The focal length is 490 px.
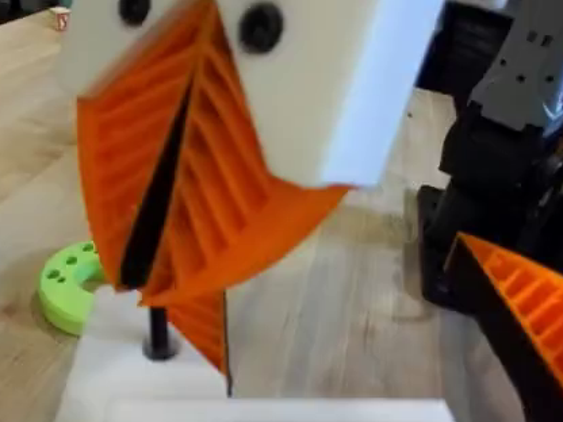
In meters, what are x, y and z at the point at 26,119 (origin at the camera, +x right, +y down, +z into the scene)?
(-0.301, -0.108, 0.556)

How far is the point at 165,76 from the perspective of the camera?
0.143 m

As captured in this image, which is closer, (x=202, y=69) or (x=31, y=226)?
(x=202, y=69)

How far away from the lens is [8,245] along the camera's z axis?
38.2 cm

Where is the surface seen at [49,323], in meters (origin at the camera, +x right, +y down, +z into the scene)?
(-0.163, 0.080, 0.330)

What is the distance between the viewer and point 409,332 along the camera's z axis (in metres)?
0.409

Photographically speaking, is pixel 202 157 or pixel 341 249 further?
pixel 341 249

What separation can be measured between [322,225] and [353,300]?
108 mm

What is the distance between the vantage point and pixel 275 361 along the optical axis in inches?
13.81

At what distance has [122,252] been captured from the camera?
0.155 m

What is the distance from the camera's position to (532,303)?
14.7 centimetres

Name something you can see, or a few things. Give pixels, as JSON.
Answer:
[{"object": "plain white plastic block", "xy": [134, 390]}, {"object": "thin dark screw", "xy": [156, 330]}]

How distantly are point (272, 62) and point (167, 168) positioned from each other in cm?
4.9

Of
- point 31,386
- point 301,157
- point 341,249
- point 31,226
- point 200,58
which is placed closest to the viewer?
point 301,157

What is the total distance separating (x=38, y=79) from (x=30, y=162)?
8.99 inches

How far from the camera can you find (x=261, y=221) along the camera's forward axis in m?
0.128

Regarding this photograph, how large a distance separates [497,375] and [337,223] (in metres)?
0.199

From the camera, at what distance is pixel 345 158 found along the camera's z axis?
115 mm
